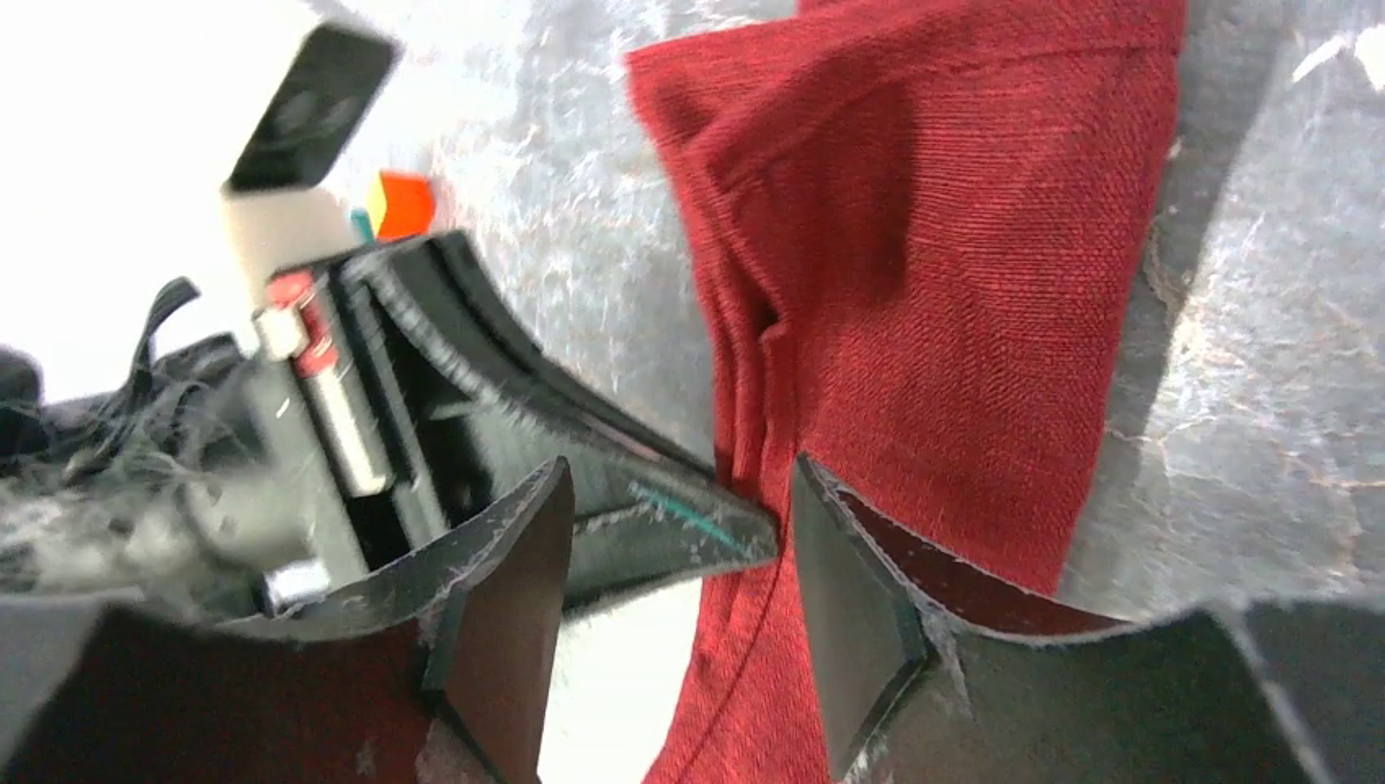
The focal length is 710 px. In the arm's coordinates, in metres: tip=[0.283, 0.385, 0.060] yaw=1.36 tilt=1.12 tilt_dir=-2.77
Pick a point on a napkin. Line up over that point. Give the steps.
Napkin: at (964, 278)
Going straight down, the gripper lands at: (835, 453)
Offset right in the picture ~ 0.041 m
Offset up in the picture ~ 0.042 m
Picture right, in the arm's axes = (cos(yaw), sin(yaw)) = (cos(1.36), sin(1.36)) = (0.209, 0.978)
Picture up, in the arm's axes = (-sin(yaw), cos(yaw)) = (-0.978, 0.209)
Move = offset right * picture right + offset up * picture up = 0.041 * (0.209, 0.978) + 0.042 * (-0.978, 0.209) = (-0.033, 0.049) m
Target = tip + move = (0.283, 0.385) + (-0.033, 0.049) = (0.250, 0.434) m
Length of the move = sqrt((-0.033)**2 + 0.049**2) = 0.059 m
Lined up before moving (within 0.02 m)? 0.059 >= 0.02, so no
